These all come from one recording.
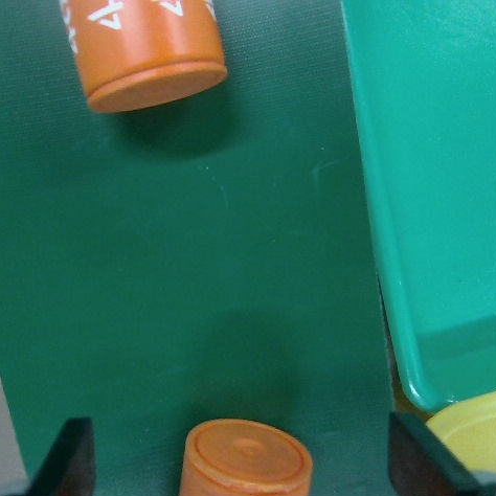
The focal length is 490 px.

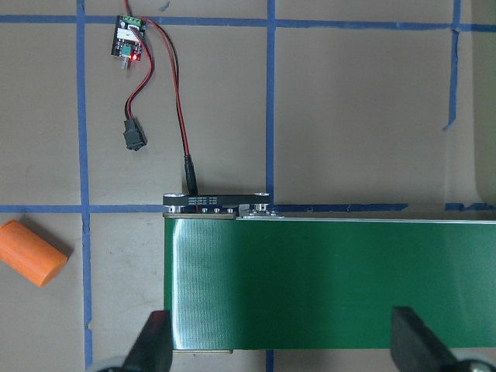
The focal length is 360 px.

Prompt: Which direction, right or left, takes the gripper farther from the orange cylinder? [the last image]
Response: Right

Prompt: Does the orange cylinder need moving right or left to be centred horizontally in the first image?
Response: Right

